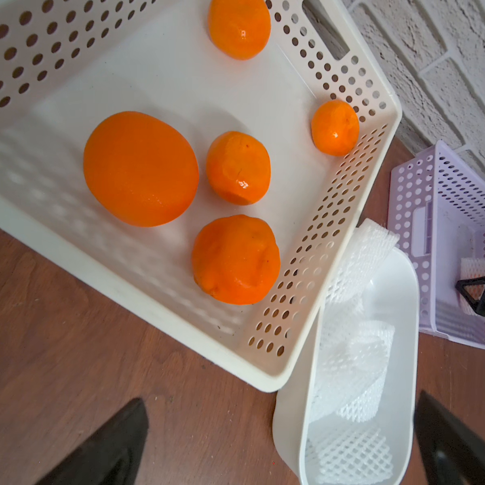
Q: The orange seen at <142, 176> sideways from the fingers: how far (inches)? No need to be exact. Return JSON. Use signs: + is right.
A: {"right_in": -4}
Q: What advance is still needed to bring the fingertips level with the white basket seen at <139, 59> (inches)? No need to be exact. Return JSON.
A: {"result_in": 9}
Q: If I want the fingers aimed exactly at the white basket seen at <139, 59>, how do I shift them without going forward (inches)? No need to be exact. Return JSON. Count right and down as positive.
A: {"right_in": -5, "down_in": -5}
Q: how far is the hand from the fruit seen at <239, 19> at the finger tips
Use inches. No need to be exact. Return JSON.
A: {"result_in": 12}
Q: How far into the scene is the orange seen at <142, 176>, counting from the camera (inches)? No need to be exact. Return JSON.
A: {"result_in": 7}
